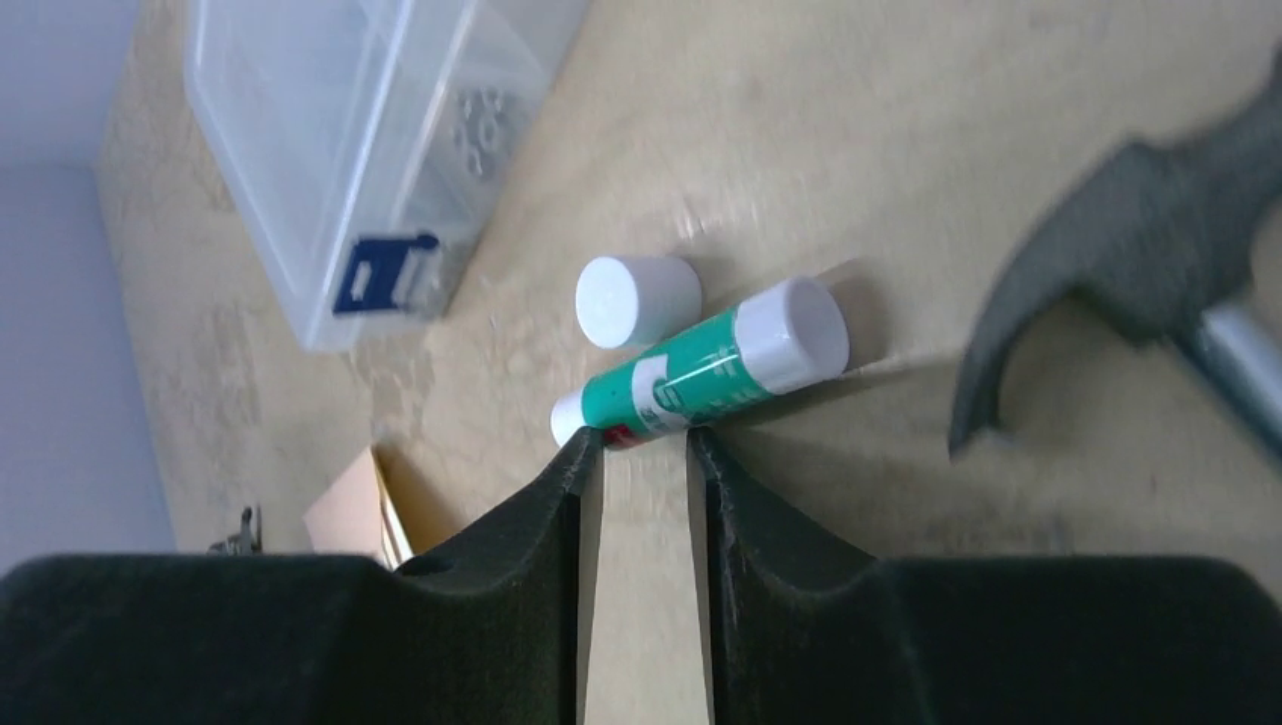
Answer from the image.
I'd like the real length of the white cap at (638, 293), please. Use cm. Roughly is fine. Spell it out.
three centimetres

How distant is the white cap at (638, 293) from the green-and-white glue stick at (767, 348), in cm? Roughly is fine. Spell it out.
three centimetres

Quick one: is the white cap at (638, 293) under 3.1 centimetres wide? True or false?
true

I want the one farther from the camera, the hammer or the green-and-white glue stick.
the green-and-white glue stick

Width of the green-and-white glue stick please. Use cm. Roughly is fine. Spell it out.
two centimetres

Work out how far the white cap at (638, 293) is from the camera's viewpoint. Use cm. Roughly is fine. Spell it out.
fourteen centimetres

